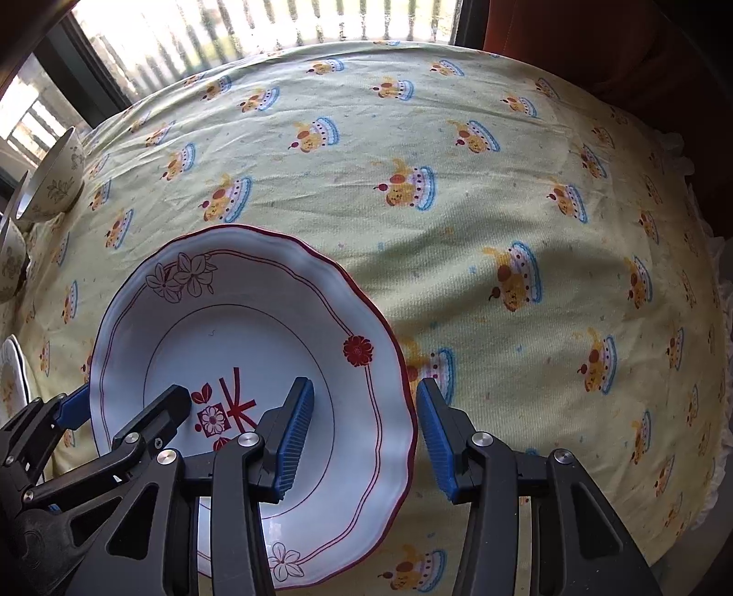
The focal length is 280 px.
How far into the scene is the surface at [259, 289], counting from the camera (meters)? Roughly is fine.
Maybe 0.12 meters.
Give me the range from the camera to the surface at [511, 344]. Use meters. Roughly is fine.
0.13 meters or so.
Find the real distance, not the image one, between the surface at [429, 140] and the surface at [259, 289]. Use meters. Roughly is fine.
It comes to 0.15 meters.
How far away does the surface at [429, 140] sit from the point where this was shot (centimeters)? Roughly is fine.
Roughly 16 centimeters.
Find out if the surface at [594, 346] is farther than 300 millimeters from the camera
No.
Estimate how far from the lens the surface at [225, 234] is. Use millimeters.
Maybe 112 millimeters.
